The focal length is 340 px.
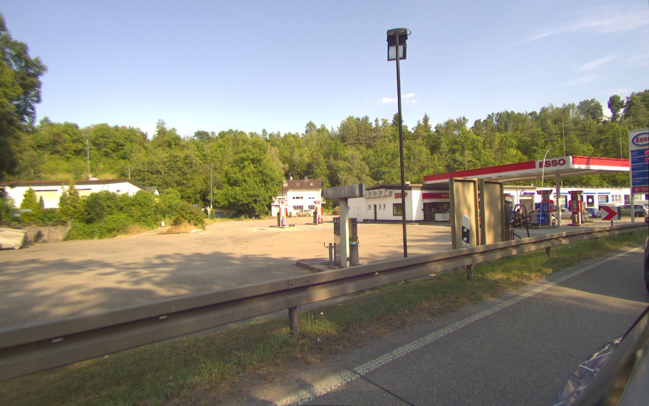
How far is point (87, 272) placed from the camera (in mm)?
11193

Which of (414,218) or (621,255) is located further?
(414,218)

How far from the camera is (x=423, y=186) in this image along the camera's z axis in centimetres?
3846

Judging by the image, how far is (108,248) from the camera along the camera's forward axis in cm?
1912

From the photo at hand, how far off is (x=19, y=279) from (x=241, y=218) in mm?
55582

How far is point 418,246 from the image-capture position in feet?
51.4

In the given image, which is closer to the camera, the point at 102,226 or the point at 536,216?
the point at 536,216

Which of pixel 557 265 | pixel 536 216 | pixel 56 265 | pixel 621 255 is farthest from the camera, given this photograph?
pixel 536 216

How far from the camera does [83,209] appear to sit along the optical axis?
42210mm

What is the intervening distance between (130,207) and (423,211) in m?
35.8

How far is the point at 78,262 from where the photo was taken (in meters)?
13.4

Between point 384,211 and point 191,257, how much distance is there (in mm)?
31291

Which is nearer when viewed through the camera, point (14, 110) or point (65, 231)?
point (14, 110)

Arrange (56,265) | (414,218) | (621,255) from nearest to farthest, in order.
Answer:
1. (621,255)
2. (56,265)
3. (414,218)

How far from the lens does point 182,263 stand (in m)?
12.5

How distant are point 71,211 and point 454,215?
45058 mm

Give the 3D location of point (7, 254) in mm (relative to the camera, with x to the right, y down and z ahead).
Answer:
(-16736, 2824, 17940)

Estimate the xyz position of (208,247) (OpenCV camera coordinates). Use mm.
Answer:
(-5901, 2467, 17679)

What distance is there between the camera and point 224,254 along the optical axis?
49.0ft

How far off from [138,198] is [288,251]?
35015mm

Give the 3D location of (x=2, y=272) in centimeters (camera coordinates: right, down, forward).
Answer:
(-1089, 242, 1150)

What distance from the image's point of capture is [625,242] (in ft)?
37.3

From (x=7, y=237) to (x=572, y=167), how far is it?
138ft
